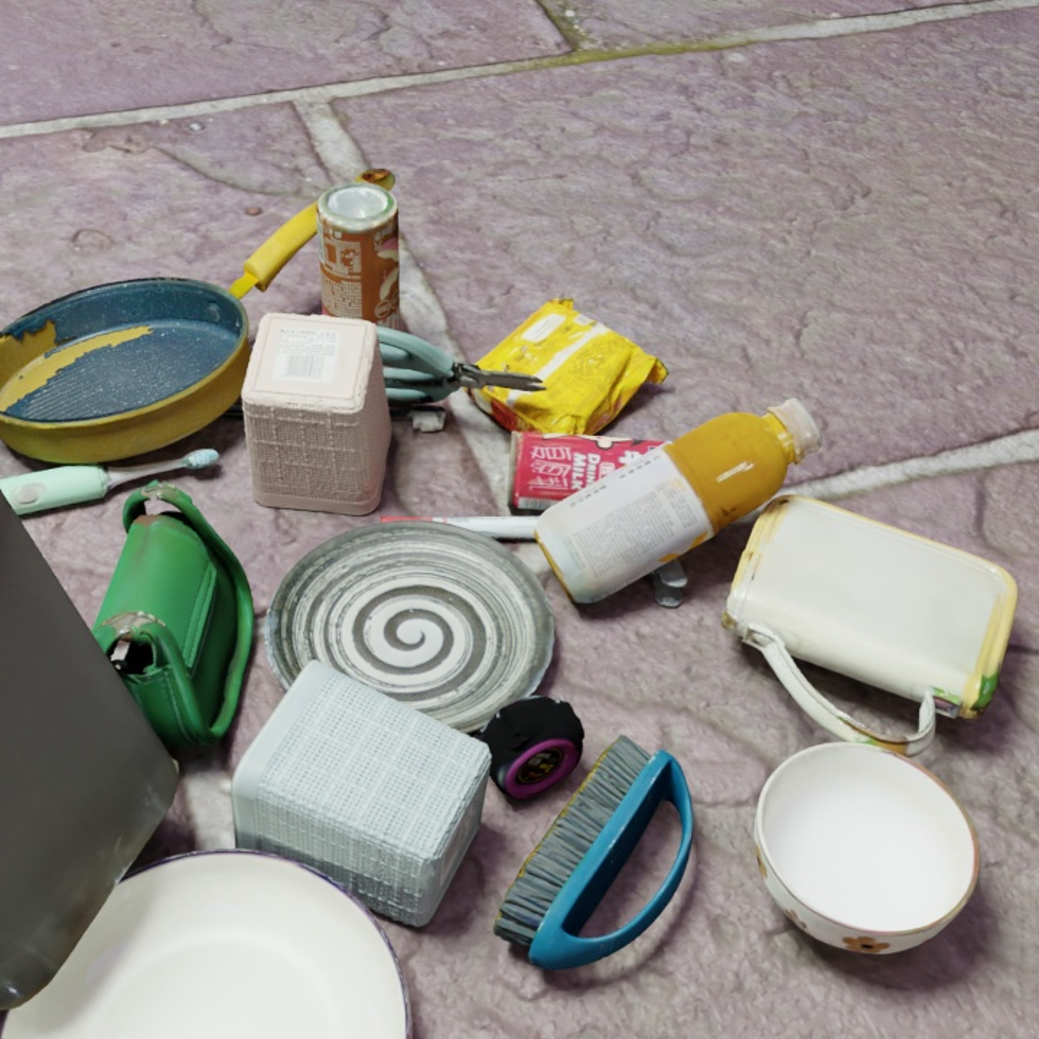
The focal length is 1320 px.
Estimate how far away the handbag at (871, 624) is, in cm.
80.0
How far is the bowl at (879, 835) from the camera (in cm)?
70.0
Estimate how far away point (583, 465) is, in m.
0.88
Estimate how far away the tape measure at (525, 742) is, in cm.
74.6
